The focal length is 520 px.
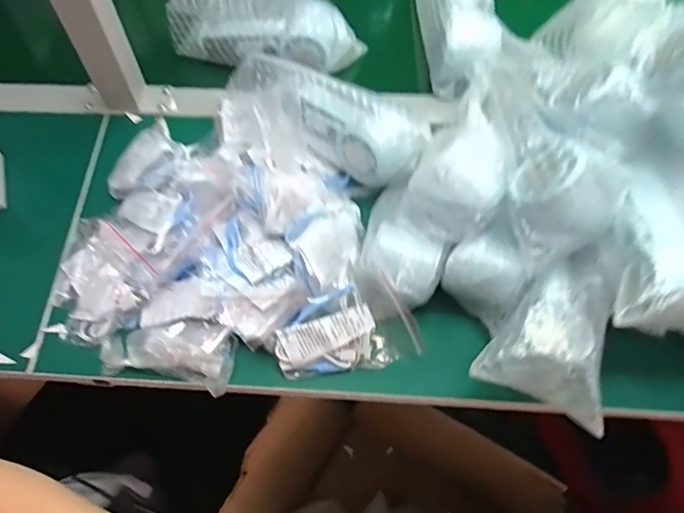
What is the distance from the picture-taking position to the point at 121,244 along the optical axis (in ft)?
1.534

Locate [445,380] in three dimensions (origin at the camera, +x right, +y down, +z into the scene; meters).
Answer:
(0.088, 0.109, 0.449)

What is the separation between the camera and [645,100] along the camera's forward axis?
42.1cm

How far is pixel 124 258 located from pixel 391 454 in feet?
2.602

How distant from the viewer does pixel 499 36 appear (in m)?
0.566

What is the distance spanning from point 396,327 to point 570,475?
0.736 metres

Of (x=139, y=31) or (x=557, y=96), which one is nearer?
(x=557, y=96)

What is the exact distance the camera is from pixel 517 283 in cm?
42.9

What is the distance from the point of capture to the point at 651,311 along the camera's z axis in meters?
0.361

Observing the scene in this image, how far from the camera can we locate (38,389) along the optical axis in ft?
3.109

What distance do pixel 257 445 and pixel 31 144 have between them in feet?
1.771

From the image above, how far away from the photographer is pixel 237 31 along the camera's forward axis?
1.929 ft

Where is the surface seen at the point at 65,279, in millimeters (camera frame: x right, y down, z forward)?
(-261, 22, 471)

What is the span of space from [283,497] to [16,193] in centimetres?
82.3

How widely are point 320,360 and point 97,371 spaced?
0.196m

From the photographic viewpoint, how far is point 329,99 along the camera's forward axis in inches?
19.60

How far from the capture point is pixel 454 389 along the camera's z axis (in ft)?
1.454

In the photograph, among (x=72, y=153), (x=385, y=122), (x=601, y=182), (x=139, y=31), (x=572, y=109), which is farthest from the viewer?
(x=139, y=31)

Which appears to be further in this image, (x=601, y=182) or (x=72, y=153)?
(x=72, y=153)

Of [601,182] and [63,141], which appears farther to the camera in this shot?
[63,141]

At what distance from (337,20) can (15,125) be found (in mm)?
373

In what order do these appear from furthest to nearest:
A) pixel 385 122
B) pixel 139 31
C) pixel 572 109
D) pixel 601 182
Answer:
pixel 139 31 > pixel 385 122 > pixel 572 109 > pixel 601 182

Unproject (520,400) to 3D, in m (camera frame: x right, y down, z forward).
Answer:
(0.149, 0.122, 0.436)
